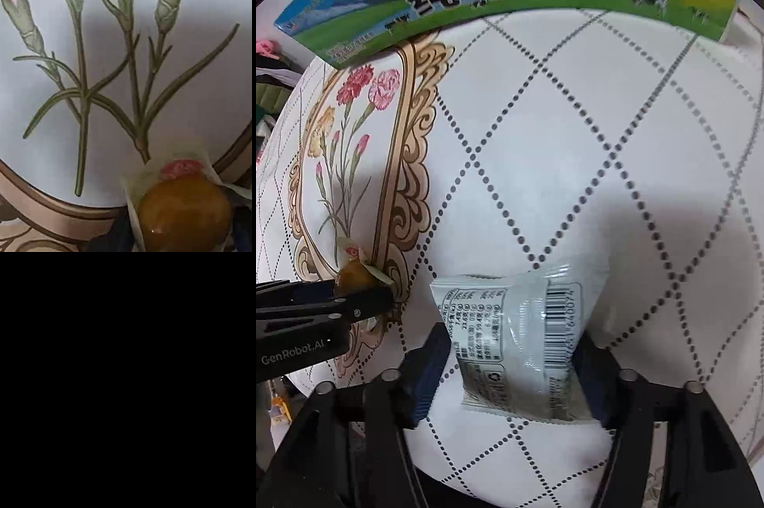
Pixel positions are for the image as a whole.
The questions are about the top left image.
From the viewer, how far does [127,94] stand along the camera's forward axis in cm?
10.1

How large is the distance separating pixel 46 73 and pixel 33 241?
76 mm

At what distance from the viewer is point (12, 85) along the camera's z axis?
100 mm

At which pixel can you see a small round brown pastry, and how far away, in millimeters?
(184, 222), 87 millimeters

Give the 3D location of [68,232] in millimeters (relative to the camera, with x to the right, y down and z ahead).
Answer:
(-27, 47, 111)

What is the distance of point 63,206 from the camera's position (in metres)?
0.109

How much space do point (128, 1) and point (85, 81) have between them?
35 millimetres

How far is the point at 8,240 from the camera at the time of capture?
4.47 inches

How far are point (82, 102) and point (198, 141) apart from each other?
0.049 meters

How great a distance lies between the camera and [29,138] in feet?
0.342

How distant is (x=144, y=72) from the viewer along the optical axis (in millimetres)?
100

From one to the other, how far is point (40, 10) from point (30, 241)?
0.333 feet

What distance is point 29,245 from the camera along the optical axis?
0.113 metres

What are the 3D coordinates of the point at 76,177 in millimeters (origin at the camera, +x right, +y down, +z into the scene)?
(-21, 21, 107)

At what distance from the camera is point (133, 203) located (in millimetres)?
99
